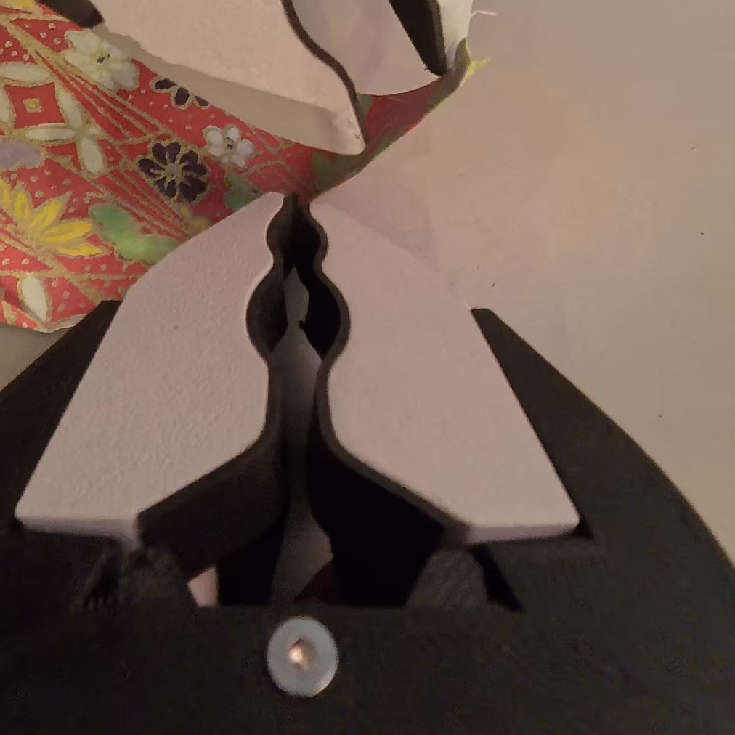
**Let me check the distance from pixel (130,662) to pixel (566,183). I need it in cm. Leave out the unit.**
16.0

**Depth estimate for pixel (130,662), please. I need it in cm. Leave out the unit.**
5.2

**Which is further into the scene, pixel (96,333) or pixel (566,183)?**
pixel (566,183)

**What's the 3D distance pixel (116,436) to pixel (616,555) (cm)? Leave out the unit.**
5.7

